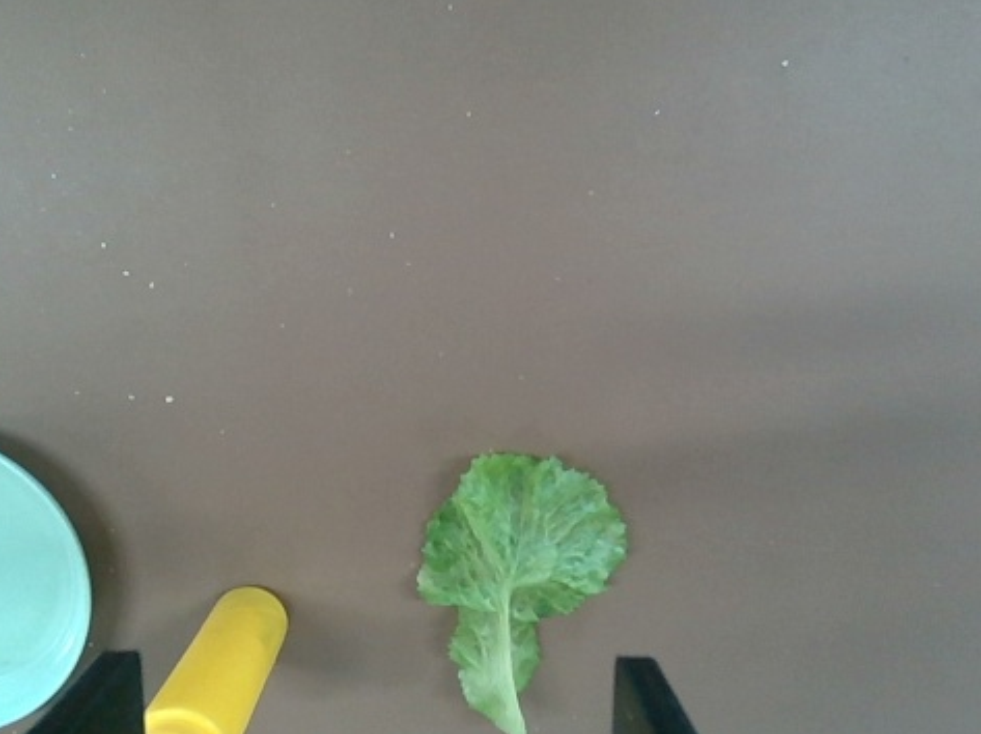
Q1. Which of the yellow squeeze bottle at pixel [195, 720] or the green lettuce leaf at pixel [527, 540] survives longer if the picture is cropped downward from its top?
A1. The yellow squeeze bottle.

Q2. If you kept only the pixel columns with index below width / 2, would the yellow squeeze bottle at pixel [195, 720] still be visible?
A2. Yes.

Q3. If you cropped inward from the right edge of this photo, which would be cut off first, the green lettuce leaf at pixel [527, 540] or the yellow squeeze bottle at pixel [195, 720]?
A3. The green lettuce leaf.

